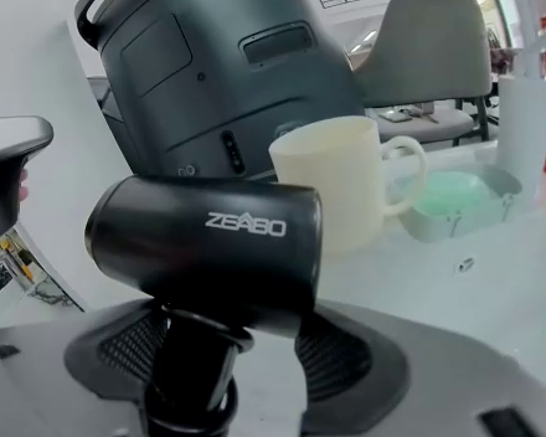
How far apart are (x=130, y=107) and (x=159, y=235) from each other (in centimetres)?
42.3

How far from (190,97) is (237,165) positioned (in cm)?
15.9

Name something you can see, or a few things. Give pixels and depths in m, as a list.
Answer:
- hair dryer [206, 246]: 0.073 m

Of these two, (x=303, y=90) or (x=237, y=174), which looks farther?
(x=237, y=174)

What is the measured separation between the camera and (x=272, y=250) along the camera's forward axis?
2.94 inches

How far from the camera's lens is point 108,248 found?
0.07 meters

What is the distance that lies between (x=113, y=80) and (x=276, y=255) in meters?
0.52

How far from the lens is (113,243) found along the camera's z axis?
0.234ft

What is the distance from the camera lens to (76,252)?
0.19m

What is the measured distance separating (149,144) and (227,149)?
0.19 meters

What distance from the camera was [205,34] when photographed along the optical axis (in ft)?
0.72

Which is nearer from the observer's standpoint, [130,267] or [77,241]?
[130,267]

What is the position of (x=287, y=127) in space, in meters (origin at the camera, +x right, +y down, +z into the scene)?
(0.030, -0.160, 0.313)

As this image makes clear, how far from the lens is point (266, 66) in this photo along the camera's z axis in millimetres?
258

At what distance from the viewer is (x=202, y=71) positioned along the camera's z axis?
0.26 m

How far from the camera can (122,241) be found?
0.07 m

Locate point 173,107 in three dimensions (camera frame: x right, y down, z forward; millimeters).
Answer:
(-184, -216, 289)
